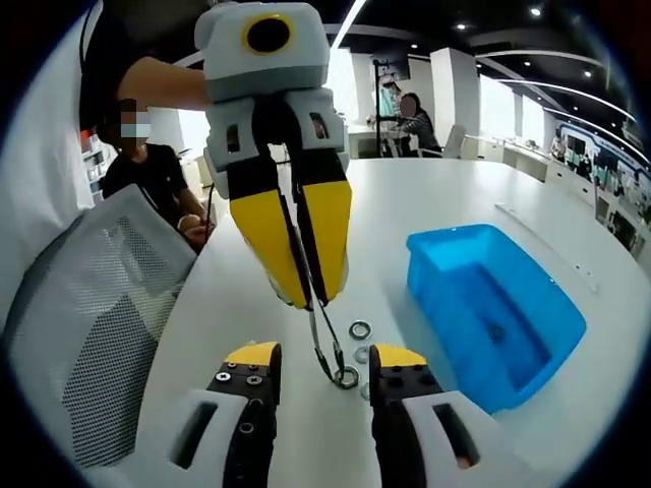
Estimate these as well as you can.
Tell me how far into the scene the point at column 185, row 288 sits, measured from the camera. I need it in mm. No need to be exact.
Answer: 229 mm
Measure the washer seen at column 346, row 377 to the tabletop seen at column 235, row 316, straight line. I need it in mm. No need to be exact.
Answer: 121 mm
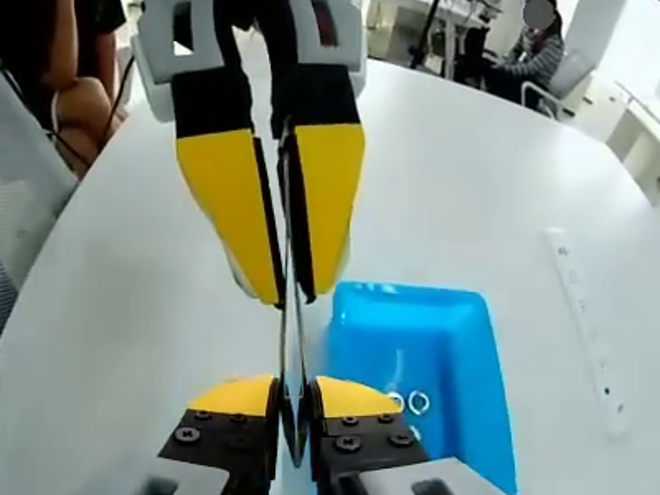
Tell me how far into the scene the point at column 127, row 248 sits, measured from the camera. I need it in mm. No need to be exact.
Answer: 267 mm
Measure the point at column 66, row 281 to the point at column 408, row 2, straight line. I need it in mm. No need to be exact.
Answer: 2132 mm
